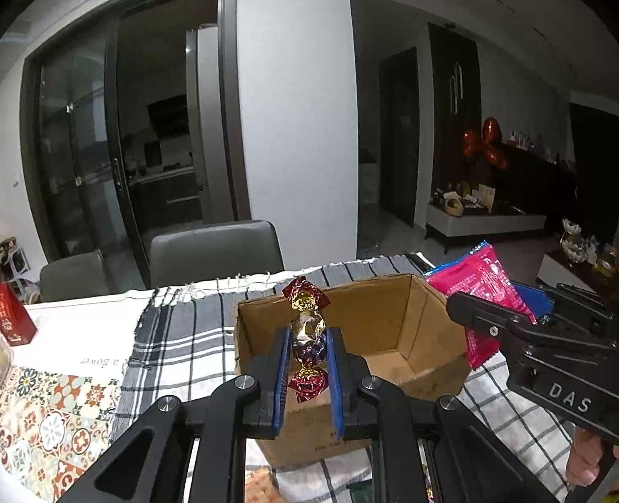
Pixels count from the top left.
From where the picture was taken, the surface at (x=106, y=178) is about 1134 mm away.
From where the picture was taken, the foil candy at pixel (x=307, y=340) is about 112 mm away.
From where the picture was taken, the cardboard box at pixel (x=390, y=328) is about 353 mm away.
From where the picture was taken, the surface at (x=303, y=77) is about 1067 mm away.
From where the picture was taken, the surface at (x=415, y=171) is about 2562 mm away.
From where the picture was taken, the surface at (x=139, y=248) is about 1360 mm away.
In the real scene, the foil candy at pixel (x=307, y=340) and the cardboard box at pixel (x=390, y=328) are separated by 279 mm, point to point.
